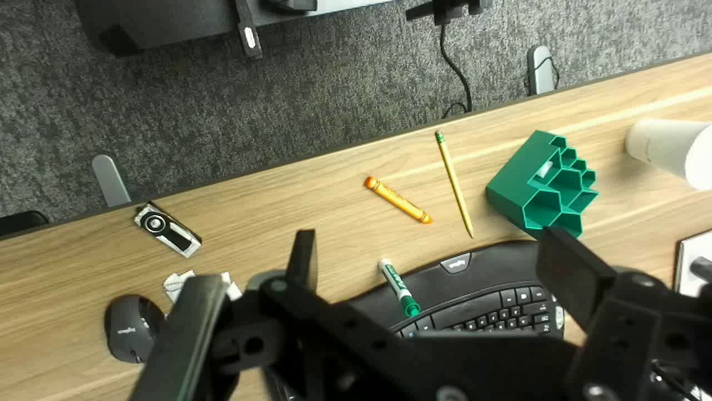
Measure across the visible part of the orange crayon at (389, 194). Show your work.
True size ≈ 11.7 cm
Opposite edges: (365, 179), (432, 223)
Size in the image = √((432 - 365)² + (223 - 179)²) = 80 px
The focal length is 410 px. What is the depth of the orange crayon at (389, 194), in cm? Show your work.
Depth = focal length × true size / size in the image = 410 × 11.7 / 80 = 60.0 cm
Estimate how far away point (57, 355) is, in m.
0.53
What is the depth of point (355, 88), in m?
1.22
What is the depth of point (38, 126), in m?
1.09
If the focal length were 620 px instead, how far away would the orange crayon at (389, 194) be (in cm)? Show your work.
Depth = focal length × true size / size in the image = 620 × 11.7 / 80 = 90.7 cm
